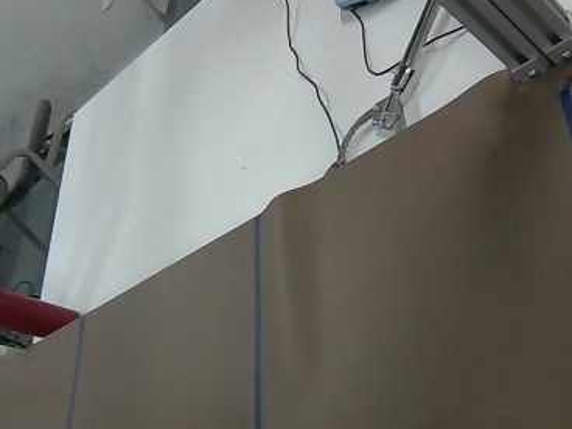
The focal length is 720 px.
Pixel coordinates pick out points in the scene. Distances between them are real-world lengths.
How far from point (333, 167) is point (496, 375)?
458mm

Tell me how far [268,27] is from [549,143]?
0.74 meters

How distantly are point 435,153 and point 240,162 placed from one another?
50.6cm

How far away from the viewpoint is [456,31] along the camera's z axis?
88.9cm

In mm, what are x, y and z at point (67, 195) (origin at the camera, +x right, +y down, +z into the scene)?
(-483, -43, 1625)

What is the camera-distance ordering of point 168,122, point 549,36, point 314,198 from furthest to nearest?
1. point 168,122
2. point 314,198
3. point 549,36

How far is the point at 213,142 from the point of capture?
123.7 cm

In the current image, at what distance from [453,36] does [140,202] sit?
69.5cm

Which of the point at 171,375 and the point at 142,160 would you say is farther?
the point at 142,160

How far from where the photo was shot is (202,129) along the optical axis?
1.28m

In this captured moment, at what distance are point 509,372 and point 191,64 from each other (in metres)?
1.01

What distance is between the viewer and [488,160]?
2.115 feet

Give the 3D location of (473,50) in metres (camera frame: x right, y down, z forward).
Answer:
(0.226, -0.198, 0.857)

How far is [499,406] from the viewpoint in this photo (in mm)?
550

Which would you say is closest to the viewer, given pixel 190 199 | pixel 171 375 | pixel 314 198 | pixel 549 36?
pixel 549 36

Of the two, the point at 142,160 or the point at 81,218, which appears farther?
the point at 81,218

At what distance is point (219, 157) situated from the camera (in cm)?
120.3

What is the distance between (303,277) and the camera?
77.4cm

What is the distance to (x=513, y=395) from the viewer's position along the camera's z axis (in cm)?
54.5

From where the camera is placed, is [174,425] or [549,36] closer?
[549,36]

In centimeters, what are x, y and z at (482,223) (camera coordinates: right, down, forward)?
(17.3, 0.8, 62.4)

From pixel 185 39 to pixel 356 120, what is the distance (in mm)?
640

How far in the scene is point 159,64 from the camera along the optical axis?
1.52 m
